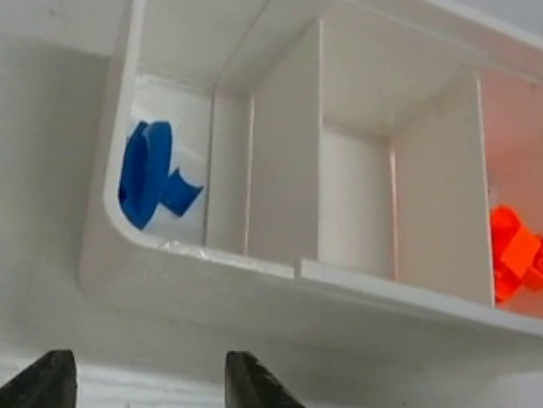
how far is it the tray at column 182, row 268 to point column 258, row 90
Answer in centimeters. A rough figure will do.
15 centimeters
Does the tray at column 182, row 268 lie beyond 50 centimeters of the camera?
no
Point column 521, row 343 or point column 258, row 90: which one is nearer the camera?
point column 521, row 343
For point column 63, row 56 and point column 57, row 384, which is farther from the camera?
point column 63, row 56
Can you tell how far point column 23, row 177 is from the camera (centimeters)? A rough figure will do.
29 centimeters
Of point column 242, row 320 and point column 249, row 400, which has the smaller depth?
point column 249, row 400
What is the direct line distance between point column 57, row 384 and point column 521, row 343 (centimeters)? A rough figure will do.
22 centimeters
